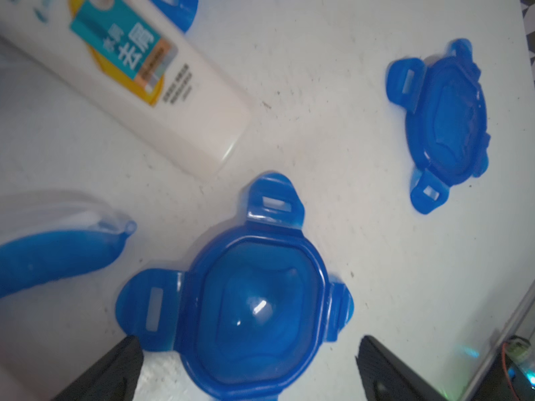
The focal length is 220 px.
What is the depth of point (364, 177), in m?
0.149
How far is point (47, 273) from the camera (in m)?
0.081
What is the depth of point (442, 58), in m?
0.174
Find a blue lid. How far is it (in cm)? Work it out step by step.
Position in the image: (247, 313)
Opposite edges: (202, 250), (300, 374)
Size in the image = sqrt((300 - 202)^2 + (374 - 250)^2) = 158 px
Real size ≈ 8.7 cm
Distance = focal length * real size / size in the image = 220 * 8.7 / 158 = 12.1 cm
